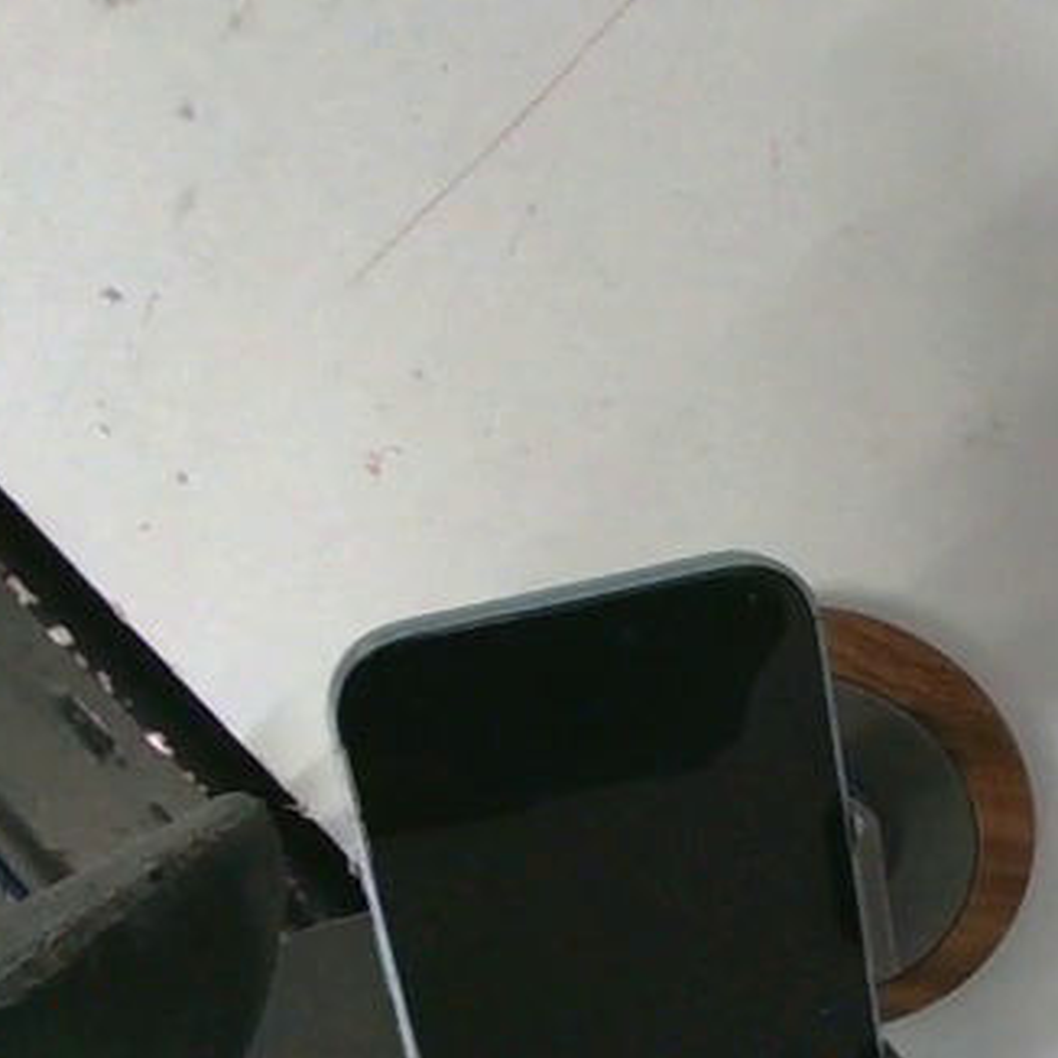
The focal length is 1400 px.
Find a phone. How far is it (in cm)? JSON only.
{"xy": [582, 728], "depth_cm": 19.8}
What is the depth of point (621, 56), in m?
0.264
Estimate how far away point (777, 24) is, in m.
0.257
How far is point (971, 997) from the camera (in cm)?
30.2
